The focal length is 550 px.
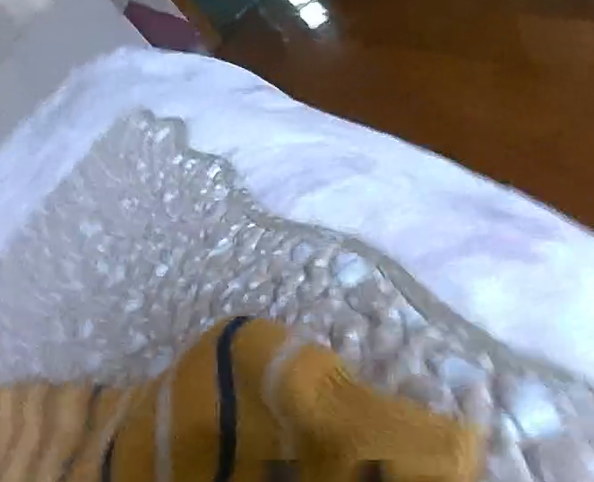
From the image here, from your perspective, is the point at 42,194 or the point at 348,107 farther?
the point at 348,107

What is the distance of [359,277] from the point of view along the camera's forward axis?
19.2cm

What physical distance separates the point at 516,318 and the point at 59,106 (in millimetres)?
1115

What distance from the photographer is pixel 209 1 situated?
280.5 centimetres

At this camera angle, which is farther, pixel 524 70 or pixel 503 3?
pixel 503 3

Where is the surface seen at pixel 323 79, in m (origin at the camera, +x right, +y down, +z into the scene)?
(0.081, -0.517, 1.707)

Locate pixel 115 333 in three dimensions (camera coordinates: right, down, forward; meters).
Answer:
(-0.092, 0.045, 0.265)

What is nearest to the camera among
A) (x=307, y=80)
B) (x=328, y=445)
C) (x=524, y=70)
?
(x=328, y=445)

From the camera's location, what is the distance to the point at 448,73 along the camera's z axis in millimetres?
1331

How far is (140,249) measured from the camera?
309 mm

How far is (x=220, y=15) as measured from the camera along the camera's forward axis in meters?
2.87

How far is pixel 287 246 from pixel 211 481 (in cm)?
11.4

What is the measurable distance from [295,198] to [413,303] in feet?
0.33

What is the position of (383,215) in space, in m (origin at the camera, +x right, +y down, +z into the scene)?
(0.033, -0.010, 0.214)

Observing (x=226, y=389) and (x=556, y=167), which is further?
(x=556, y=167)

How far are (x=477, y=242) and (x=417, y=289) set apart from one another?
0.089 feet

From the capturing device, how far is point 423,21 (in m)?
1.61

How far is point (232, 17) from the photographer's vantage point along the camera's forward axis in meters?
2.91

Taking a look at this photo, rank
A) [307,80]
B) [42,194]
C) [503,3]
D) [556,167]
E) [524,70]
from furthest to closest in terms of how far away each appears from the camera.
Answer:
1. [307,80]
2. [503,3]
3. [524,70]
4. [556,167]
5. [42,194]

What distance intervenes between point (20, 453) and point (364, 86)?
4.675 feet

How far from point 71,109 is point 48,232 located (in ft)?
1.80

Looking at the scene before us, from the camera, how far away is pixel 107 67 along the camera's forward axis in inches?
39.36

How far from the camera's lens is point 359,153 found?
264mm
